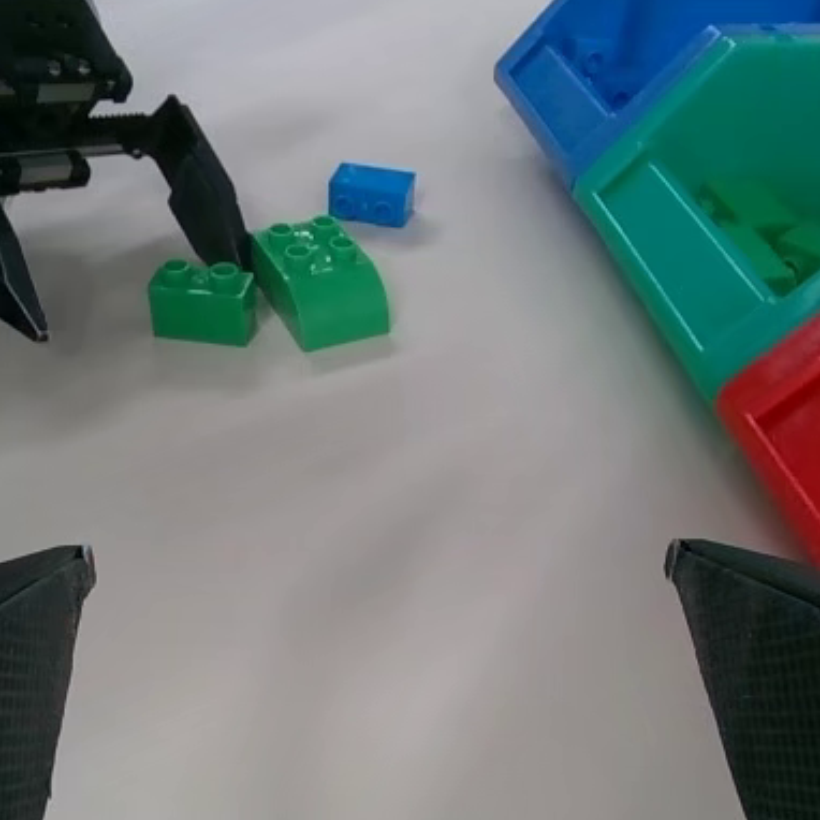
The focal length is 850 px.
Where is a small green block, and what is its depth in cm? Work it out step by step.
Position in the image: (200, 303)
Edges: (148, 299), (253, 305)
Size in pixels = sqrt((253 - 148)^2 + (305 - 299)^2) = 105 px
Actual size ≈ 3.3 cm
Distance from the camera = focal length * actual size / size in pixels = 850 * 3.3 / 105 = 26.7 cm
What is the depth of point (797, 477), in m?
0.194
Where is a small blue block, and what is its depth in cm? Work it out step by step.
Position in the image: (363, 192)
Edges: (328, 189), (413, 201)
Size in pixels = sqrt((413 - 328)^2 + (201 - 189)^2) = 86 px
Actual size ≈ 3.3 cm
Distance from the camera = focal length * actual size / size in pixels = 850 * 3.3 / 86 = 32.6 cm
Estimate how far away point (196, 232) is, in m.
0.305
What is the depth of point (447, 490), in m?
0.229
